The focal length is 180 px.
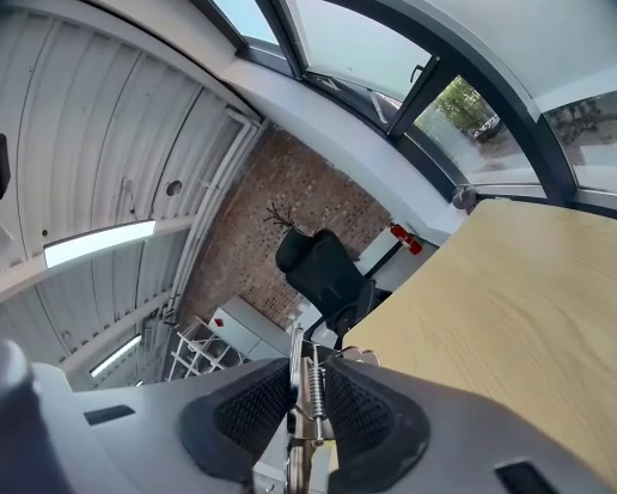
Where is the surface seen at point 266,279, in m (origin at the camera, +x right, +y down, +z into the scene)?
(-0.719, 0.539, 2.969)

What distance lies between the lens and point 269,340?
8.869 ft

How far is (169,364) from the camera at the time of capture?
3920mm

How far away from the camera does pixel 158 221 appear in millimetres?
2162

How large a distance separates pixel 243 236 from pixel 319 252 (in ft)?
7.005

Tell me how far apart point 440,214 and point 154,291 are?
182.06 inches

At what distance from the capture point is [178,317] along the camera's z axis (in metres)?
3.639

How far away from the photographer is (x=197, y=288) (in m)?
3.312

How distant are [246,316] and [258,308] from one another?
327 millimetres

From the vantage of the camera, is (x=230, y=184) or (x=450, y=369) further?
(x=230, y=184)

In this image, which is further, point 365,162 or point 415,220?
point 415,220

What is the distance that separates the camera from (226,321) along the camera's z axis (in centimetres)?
262.3

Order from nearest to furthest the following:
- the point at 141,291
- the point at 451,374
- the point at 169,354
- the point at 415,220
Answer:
the point at 451,374
the point at 415,220
the point at 141,291
the point at 169,354

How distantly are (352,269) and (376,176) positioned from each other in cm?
80.0

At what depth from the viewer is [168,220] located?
2.336 meters

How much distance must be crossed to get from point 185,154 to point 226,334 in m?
2.769

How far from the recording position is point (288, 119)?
1.593 meters

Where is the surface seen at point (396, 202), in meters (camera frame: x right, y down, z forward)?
(0.806, -0.420, 1.576)

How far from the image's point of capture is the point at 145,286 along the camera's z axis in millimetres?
2592

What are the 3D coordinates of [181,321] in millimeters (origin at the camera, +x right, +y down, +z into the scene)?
(-3136, 1745, 3649)

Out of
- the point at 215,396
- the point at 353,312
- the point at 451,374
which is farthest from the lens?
the point at 353,312

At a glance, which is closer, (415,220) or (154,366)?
(415,220)

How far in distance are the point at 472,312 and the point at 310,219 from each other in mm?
2466
